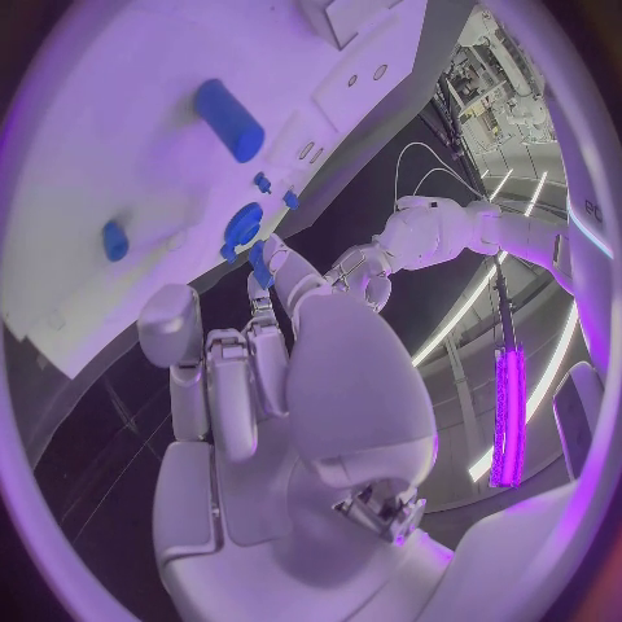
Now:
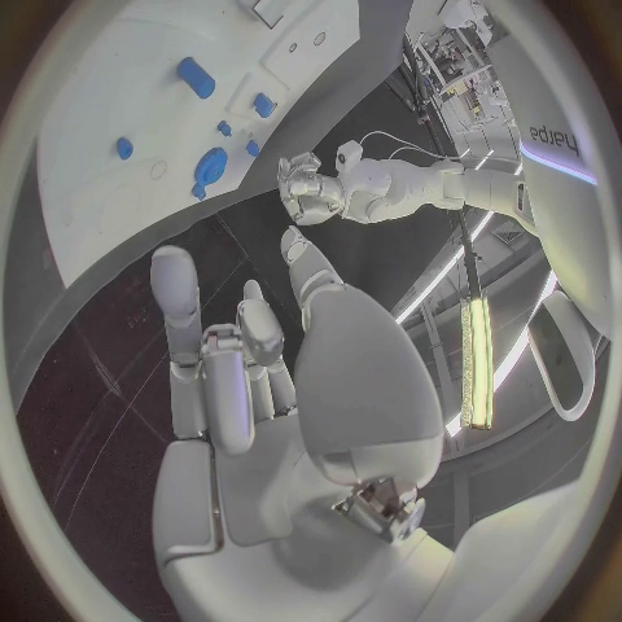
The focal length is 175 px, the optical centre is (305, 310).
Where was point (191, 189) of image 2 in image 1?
[219, 250]
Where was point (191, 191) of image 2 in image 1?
[219, 252]
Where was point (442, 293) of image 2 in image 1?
[466, 324]
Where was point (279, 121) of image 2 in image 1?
[320, 166]
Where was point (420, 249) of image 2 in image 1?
[448, 286]
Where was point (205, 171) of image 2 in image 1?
[237, 232]
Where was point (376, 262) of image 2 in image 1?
[404, 302]
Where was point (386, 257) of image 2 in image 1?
[415, 296]
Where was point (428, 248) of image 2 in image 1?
[456, 284]
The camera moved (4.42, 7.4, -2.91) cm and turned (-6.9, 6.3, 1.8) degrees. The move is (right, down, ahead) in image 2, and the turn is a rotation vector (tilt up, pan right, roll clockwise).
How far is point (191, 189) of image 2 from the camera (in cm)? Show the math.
Same point in image 1: (219, 250)
Lens distortion: too large to triangulate
Depth ~ 23.5 cm
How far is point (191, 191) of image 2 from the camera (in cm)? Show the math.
Same point in image 1: (219, 252)
Lens distortion: too large to triangulate
Depth ~ 23.7 cm
